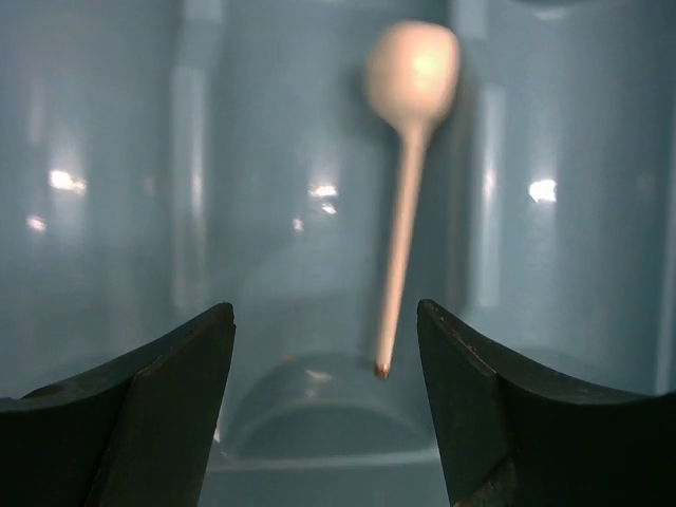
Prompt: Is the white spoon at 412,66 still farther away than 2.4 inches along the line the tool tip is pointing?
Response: yes

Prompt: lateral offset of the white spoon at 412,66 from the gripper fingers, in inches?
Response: right by 1.5 inches

